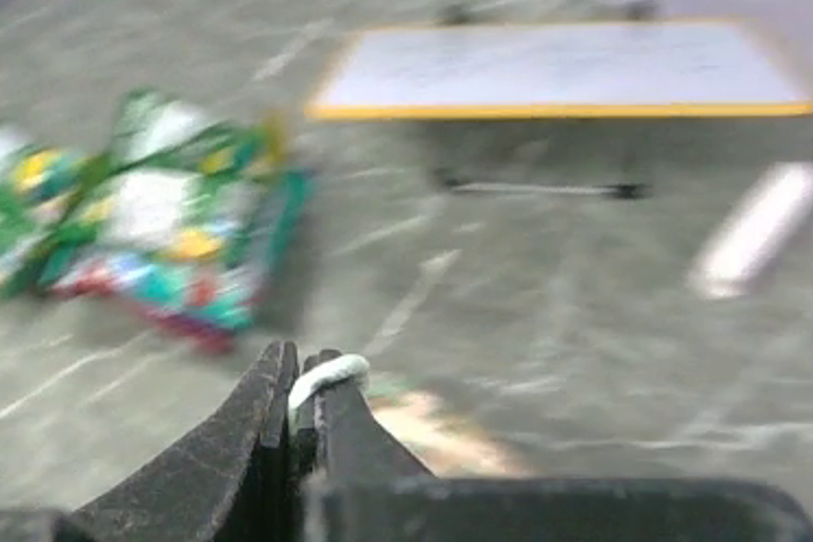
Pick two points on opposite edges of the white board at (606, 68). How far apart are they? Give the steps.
Physical size ≈ 29.4 cm
Endpoints: (330, 73), (787, 66)
Size in the image = √((787 - 330)² + (73 - 66)²) = 457 px
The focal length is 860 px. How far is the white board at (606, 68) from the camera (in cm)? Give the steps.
Depth = focal length × physical size / size in the image = 860 × 29.4 / 457 = 55.3 cm
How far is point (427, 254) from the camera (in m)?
0.619
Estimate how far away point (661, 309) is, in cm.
57.6
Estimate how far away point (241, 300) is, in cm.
56.0
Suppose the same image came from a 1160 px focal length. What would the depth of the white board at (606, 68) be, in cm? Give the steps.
Depth = focal length × physical size / size in the image = 1160 × 29.4 / 457 = 74.6 cm
